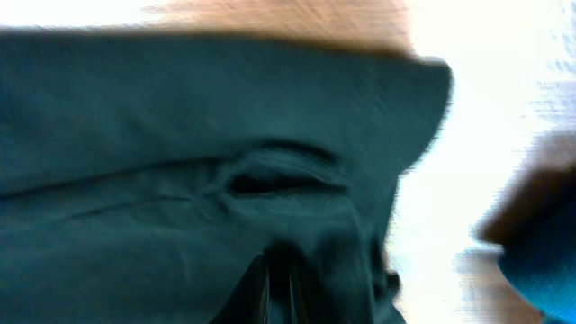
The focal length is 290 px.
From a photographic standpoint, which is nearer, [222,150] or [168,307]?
[222,150]

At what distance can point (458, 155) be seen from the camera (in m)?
0.095

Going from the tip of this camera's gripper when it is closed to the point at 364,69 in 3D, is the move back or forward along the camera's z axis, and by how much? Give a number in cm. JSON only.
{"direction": "back", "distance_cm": 2.9}

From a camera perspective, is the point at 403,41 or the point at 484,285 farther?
the point at 484,285

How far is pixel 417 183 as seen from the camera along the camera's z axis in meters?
0.102

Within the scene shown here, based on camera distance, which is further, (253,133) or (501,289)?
(501,289)

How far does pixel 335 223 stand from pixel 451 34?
0.064 meters

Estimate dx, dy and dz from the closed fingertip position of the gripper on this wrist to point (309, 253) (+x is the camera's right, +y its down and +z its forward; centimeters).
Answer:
(0.9, -0.2, 0.8)

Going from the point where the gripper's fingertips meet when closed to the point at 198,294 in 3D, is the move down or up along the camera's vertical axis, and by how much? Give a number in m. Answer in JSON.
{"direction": "down", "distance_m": 0.023}

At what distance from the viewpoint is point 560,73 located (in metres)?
0.078

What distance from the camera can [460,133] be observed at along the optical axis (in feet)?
0.295

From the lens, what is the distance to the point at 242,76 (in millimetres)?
72

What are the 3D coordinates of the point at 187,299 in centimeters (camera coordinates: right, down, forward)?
(-4.3, 6.1, 12.8)

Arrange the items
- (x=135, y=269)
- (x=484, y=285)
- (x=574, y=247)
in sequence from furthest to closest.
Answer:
(x=484, y=285), (x=135, y=269), (x=574, y=247)

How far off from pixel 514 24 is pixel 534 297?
3.84 inches

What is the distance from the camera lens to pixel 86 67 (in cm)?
7.4

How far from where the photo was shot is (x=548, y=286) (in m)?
0.102

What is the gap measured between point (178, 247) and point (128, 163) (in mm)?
40

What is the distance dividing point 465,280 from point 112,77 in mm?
165

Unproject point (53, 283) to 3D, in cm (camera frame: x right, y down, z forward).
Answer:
(-9.8, 5.2, 12.2)

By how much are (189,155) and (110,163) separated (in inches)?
1.04

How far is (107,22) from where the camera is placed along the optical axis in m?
0.071

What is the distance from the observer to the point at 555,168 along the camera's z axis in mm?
98

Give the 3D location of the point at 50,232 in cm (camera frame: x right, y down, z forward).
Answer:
(-8.8, 2.7, 10.8)

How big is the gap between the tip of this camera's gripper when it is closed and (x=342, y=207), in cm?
2.7

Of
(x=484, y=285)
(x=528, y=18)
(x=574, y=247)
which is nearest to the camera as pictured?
(x=528, y=18)
